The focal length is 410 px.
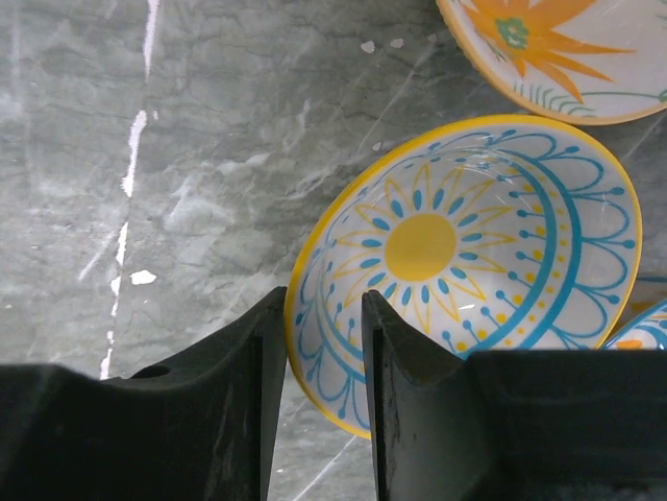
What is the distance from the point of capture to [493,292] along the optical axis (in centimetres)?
17.5

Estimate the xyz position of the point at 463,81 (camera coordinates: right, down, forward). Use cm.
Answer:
(4.7, -6.3, 15.6)

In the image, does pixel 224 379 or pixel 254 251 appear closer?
pixel 224 379

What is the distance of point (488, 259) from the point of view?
0.17 meters

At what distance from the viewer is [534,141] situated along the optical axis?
12.7 centimetres

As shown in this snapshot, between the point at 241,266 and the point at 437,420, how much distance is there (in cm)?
13.0

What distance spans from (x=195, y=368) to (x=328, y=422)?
0.16 m

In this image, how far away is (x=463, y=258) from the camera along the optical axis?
0.573 feet

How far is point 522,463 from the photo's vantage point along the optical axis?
0.03m

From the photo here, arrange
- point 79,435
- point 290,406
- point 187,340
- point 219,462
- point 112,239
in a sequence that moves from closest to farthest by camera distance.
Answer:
1. point 79,435
2. point 219,462
3. point 112,239
4. point 187,340
5. point 290,406

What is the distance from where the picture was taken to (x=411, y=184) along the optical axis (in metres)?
0.16

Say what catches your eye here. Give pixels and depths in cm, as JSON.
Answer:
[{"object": "yellow-and-blue sun bowl", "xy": [469, 252], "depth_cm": 17.3}, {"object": "orange-flowered bowl", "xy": [552, 43], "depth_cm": 13.7}]

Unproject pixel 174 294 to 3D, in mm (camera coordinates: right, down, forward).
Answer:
(-69, 19, 168)

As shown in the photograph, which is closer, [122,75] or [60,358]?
[122,75]

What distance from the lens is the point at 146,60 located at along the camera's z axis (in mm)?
131

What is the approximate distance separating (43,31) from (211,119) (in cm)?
5.3

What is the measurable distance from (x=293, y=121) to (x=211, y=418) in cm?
11.2

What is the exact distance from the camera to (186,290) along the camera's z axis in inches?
6.62
